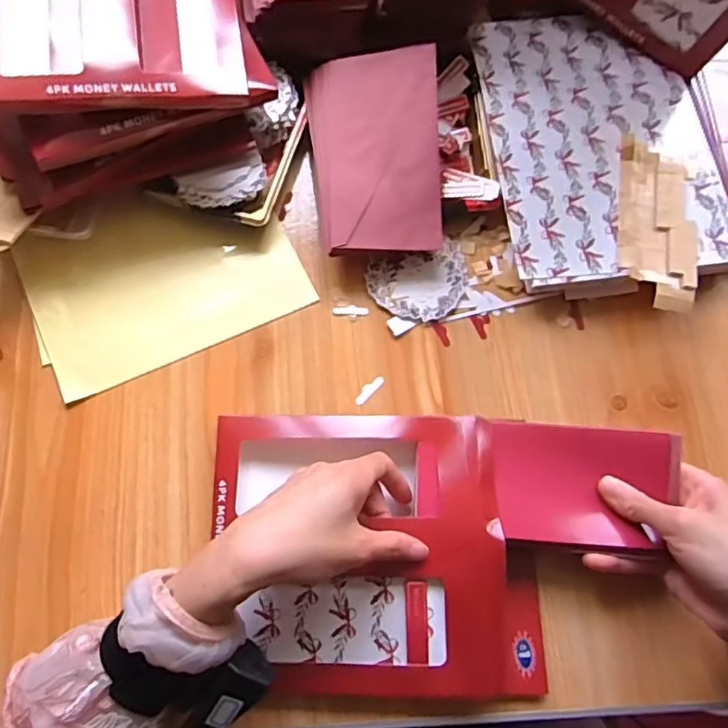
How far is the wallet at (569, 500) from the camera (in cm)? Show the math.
Edge pixels: (494, 481), (679, 495)
Real span ≈ 13.1 cm
Span in pixels = √((679 - 494)² + (495 - 481)²) = 186 px
Focal length ≈ 550 px
Depth = focal length · real span / span in pixels = 550 · 13.1 / 186 = 38.7 cm
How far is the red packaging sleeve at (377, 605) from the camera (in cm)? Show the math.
Edge pixels: (211, 535), (503, 537)
Real span ≈ 20.7 cm
Span in pixels = √((503 - 211)² + (537 - 535)²) = 292 px
Depth = focal length · real span / span in pixels = 550 · 20.7 / 292 = 39.0 cm
